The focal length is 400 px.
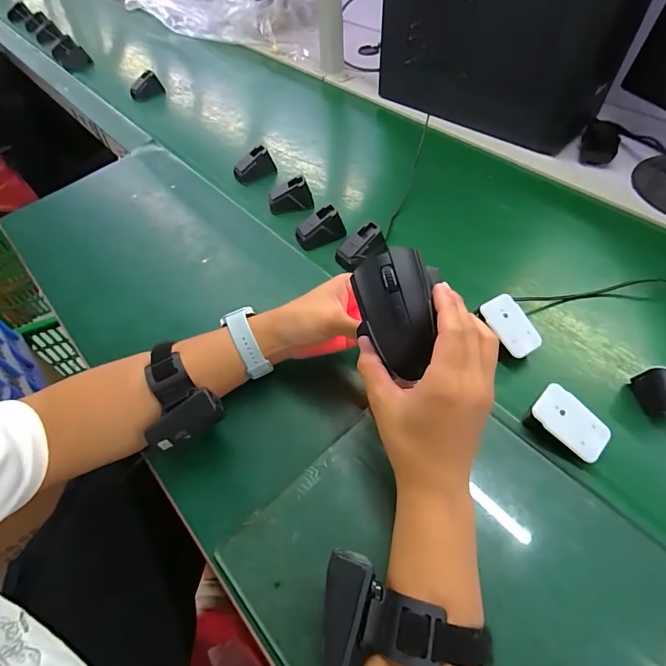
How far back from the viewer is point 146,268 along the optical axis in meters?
0.577

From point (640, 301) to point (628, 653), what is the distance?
1.227ft

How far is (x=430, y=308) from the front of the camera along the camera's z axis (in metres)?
0.314

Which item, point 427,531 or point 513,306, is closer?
point 427,531

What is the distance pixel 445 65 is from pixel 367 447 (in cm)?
68.6

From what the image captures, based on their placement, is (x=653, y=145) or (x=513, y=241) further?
(x=653, y=145)

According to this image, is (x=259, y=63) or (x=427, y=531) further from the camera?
(x=259, y=63)

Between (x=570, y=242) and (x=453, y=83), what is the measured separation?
37.9 cm

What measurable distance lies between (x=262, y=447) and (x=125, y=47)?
5.043ft

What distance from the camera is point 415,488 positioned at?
292 millimetres

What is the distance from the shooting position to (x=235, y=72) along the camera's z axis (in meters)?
1.091

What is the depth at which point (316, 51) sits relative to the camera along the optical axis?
104.6cm

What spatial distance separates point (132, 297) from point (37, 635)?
374 mm

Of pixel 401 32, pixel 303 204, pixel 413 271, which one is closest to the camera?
pixel 413 271

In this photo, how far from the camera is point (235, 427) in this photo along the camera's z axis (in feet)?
1.412

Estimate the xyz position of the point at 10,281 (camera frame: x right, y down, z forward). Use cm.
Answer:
(-104.5, -16.8, 130.2)

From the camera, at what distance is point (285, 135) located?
3.493ft

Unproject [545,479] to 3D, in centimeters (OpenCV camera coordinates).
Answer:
(19.3, 13.4, 36.6)

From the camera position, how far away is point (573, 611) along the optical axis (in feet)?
1.045

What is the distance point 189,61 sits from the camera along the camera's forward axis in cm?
116.1

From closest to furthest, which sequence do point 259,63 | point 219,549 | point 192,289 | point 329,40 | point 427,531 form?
1. point 427,531
2. point 219,549
3. point 192,289
4. point 259,63
5. point 329,40

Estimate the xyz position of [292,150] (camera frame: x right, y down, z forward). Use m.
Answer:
(-0.108, -0.483, 1.067)

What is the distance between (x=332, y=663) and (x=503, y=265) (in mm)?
514
